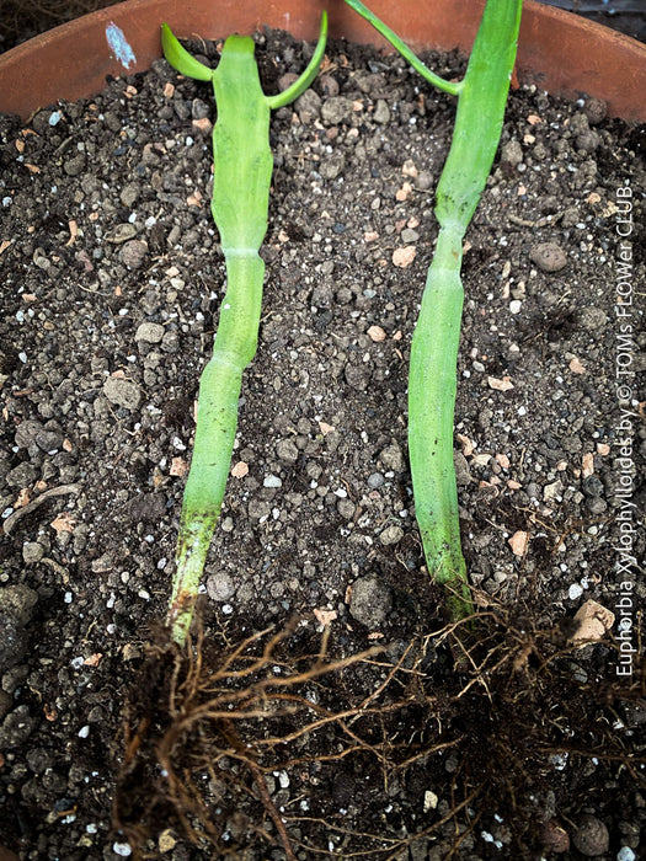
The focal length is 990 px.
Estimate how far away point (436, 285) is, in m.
0.258
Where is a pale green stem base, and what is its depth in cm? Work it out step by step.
Pixel: (214, 431)
Opposite edges: (177, 641), (251, 253)
Size in the image = √((251 - 177)² + (641 - 253)²) = 395 px
Actual size ≈ 9.6 cm
Depth = focal length × actual size / size in the image = 990 × 9.6 / 395 = 24.1 cm
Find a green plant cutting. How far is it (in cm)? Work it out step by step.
Pixel: (240, 288)
Opposite edges: (181, 642), (250, 42)
Size in the image = √((250 - 181)² + (642 - 42)²) = 604 px
Actual size ≈ 16.0 cm
Depth = focal length × actual size / size in the image = 990 × 16.0 / 604 = 26.2 cm
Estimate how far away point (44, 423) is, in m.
0.263
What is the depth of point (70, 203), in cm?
28.7
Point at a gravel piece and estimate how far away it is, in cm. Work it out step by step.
Pixel: (370, 600)
Opposite edges: (369, 575), (372, 627)
Size in the image = √((372 - 369)² + (627 - 575)²) = 52 px
Actual size ≈ 1.3 cm
Depth = focal length × actual size / size in the image = 990 × 1.3 / 52 = 24.8 cm
